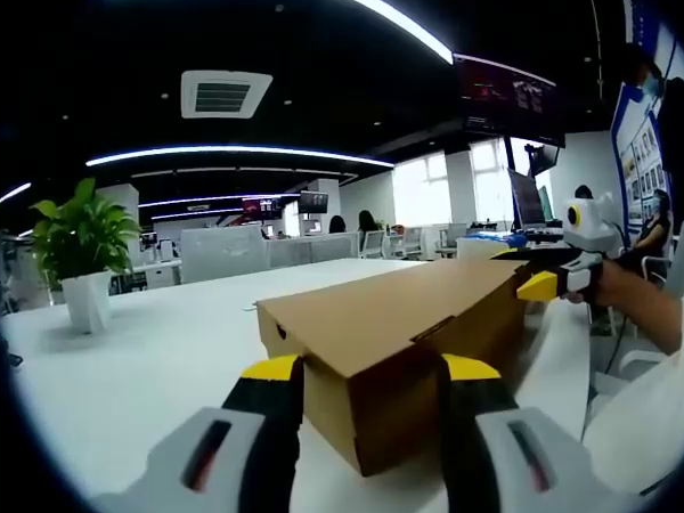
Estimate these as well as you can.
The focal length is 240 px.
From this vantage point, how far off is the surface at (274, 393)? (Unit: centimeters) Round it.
About 8 cm.
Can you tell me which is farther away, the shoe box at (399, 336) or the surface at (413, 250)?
The surface at (413, 250).
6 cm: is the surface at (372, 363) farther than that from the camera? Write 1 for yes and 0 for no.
1
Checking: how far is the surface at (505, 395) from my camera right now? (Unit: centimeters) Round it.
About 6 cm.
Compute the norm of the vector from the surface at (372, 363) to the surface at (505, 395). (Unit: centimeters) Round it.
About 6 cm.
